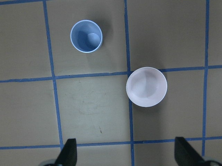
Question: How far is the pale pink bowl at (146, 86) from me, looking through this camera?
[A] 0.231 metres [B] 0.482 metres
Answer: [B] 0.482 metres

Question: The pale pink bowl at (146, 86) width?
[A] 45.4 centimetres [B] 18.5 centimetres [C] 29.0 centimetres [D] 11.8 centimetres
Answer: [D] 11.8 centimetres

